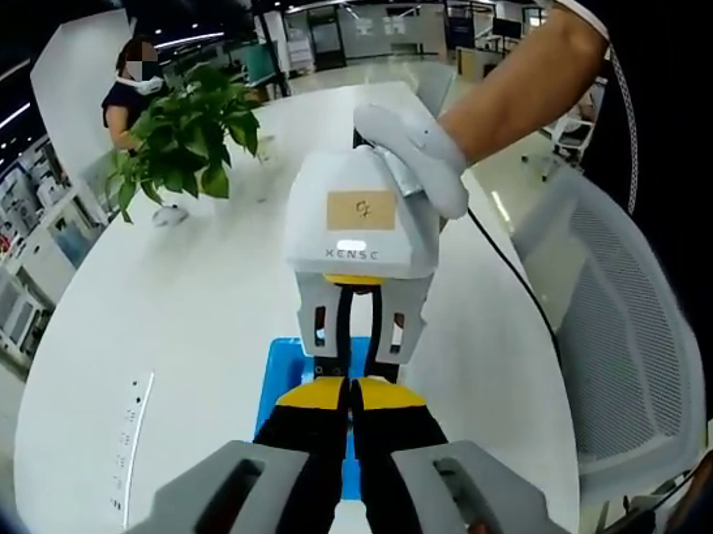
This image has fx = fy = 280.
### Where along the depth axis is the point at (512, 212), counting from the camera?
1532 mm.

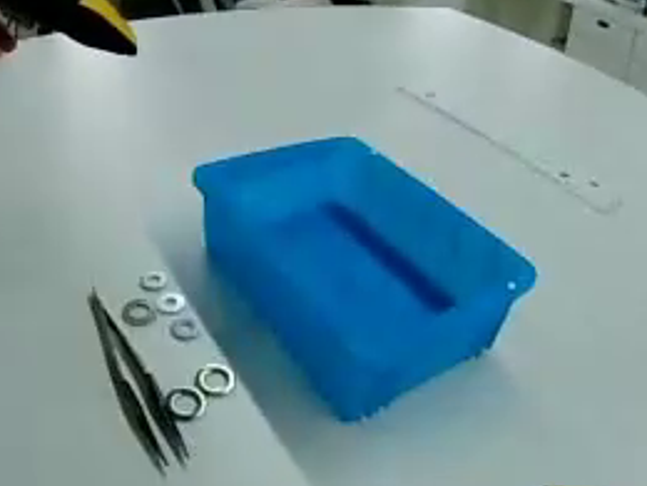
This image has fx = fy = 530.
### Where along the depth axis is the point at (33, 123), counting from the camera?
458 mm.

